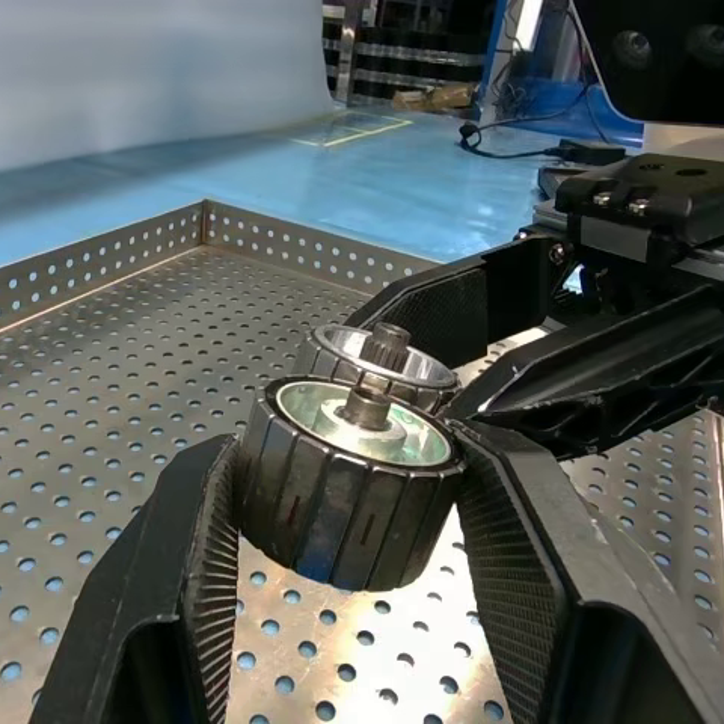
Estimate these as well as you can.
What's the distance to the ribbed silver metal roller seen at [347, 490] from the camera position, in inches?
3 inches.
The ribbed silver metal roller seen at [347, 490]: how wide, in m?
0.03 meters.
